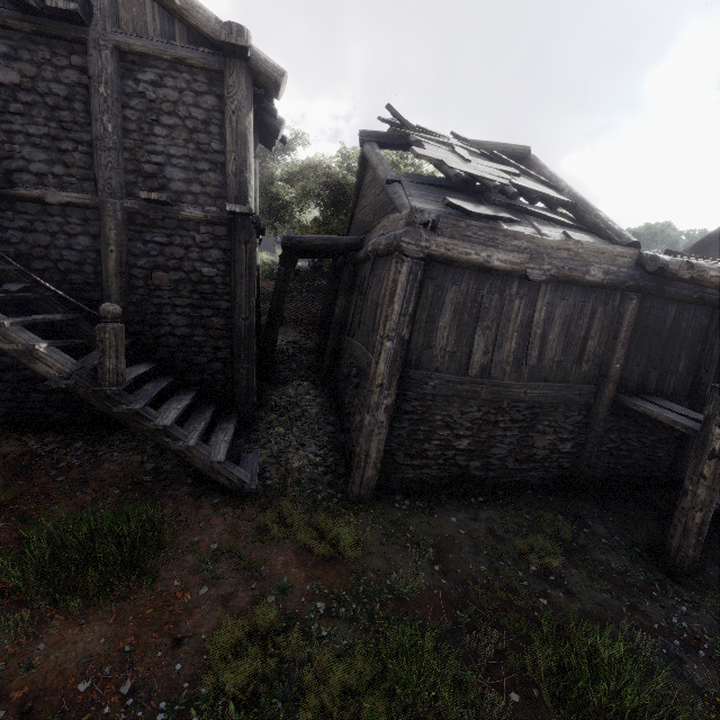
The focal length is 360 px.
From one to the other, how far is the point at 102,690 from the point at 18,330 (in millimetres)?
4996

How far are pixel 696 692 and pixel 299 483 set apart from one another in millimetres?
6039

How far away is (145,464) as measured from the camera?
7.03 m

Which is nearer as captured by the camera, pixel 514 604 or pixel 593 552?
pixel 514 604

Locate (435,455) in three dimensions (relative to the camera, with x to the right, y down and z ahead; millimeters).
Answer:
(1537, 1924, 7285)

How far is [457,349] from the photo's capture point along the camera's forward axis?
697 centimetres

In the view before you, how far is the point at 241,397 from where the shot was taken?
8.42m

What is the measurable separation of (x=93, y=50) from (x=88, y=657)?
9416 millimetres

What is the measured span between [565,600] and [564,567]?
725mm

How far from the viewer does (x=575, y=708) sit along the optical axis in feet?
12.4

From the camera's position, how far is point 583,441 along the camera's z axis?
7.94m

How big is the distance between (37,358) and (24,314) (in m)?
2.63

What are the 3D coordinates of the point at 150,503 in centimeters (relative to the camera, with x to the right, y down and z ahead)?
(-360, 246, 618)

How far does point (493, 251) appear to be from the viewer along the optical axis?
21.9ft

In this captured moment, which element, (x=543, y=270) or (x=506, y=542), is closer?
(x=506, y=542)

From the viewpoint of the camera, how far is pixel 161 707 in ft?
11.0

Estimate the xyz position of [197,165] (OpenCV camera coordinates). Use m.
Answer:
(-3.33, -3.97, 7.37)

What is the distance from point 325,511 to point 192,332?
483 cm

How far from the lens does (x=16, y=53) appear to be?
647 centimetres

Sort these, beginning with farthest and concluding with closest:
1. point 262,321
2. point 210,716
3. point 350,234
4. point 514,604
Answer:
1. point 262,321
2. point 350,234
3. point 514,604
4. point 210,716

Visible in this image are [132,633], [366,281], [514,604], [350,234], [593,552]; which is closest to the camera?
[132,633]

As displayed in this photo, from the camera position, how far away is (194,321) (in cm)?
798

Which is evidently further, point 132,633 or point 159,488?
point 159,488
